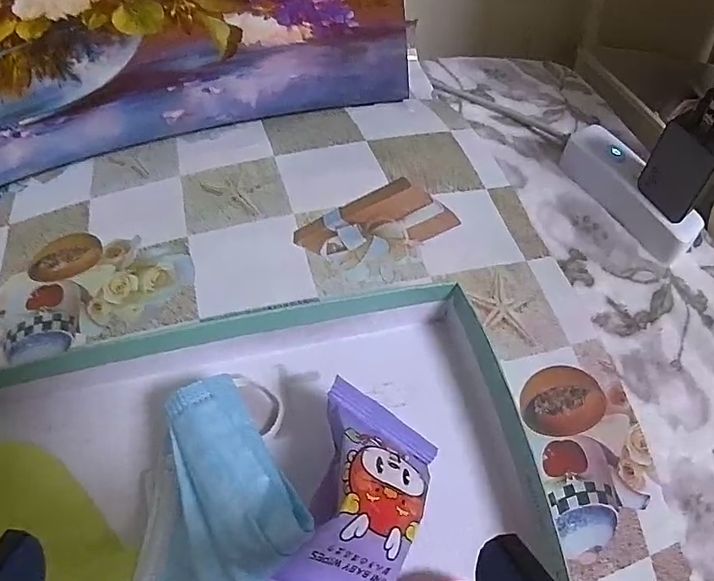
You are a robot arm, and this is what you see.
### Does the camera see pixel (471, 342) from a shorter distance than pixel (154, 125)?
Yes.

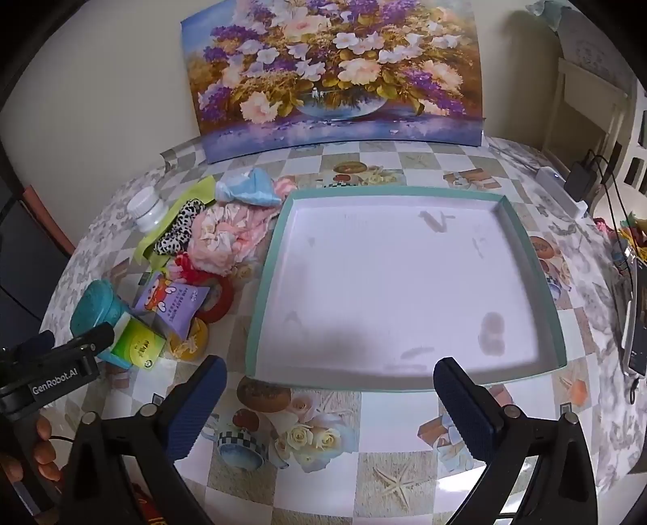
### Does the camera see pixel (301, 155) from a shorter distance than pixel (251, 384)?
No.

